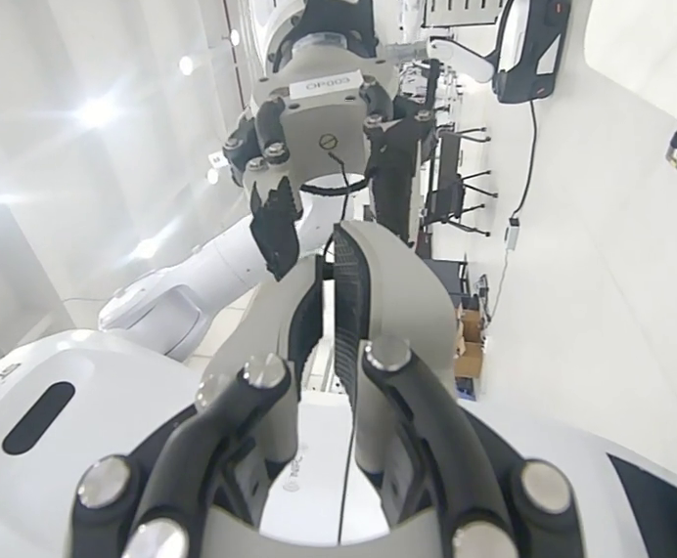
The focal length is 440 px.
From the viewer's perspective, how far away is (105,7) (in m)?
4.331

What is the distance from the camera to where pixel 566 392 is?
2413mm

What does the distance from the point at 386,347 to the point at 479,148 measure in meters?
5.193

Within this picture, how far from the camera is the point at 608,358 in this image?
6.395 feet

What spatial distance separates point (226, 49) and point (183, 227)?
2739 millimetres

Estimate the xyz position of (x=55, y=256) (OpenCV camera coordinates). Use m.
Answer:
(-2.912, -0.250, 4.383)

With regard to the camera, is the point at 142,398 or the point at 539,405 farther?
the point at 539,405

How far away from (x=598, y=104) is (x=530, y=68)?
75.4 centimetres

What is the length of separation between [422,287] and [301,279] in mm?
31

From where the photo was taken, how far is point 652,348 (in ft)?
5.344

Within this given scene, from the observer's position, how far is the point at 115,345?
45.2 centimetres

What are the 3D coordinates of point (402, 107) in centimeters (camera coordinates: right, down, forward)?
(2.8, -7.8, 19.0)

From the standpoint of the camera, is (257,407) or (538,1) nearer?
(257,407)

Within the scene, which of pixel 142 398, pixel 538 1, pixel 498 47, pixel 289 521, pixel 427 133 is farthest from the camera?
pixel 498 47

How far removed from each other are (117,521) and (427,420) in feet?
0.167

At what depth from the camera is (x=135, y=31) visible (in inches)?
185.34

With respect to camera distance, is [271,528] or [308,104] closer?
[308,104]

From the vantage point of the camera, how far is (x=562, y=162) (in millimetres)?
2569

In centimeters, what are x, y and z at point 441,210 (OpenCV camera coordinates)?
(106.4, -73.4, 451.8)

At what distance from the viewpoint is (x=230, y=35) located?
620.8cm

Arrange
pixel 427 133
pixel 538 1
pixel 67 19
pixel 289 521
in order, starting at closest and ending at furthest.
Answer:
pixel 427 133, pixel 289 521, pixel 538 1, pixel 67 19

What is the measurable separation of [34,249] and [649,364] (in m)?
4.862

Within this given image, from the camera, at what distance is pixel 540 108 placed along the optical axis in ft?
9.861
